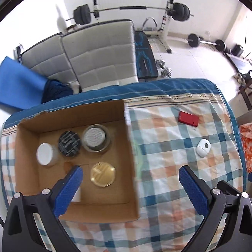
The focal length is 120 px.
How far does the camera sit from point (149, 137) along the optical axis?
32.7 cm

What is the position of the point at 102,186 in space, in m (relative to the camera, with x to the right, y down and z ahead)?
(-0.058, 0.146, 0.260)

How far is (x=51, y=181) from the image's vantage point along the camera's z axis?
0.290 metres

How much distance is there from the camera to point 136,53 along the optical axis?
121.7 centimetres

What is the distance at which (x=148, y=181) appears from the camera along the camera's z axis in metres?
0.286

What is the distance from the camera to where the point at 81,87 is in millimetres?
751

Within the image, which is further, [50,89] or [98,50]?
[50,89]

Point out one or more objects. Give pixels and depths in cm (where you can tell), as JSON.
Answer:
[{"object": "white-lidded jar", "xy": [44, 154], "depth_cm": 28.0}, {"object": "cardboard box", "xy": [131, 155]}]

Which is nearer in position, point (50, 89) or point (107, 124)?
point (107, 124)

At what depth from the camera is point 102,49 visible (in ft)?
1.813

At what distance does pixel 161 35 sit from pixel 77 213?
2.228 meters

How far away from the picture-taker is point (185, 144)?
0.313m

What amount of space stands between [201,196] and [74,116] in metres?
0.300

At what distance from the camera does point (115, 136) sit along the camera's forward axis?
12.97 inches

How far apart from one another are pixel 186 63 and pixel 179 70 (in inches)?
9.85

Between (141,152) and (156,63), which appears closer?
(141,152)

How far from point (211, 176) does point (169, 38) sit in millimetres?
2221

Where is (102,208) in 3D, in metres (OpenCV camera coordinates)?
(-0.061, 0.205, 0.244)
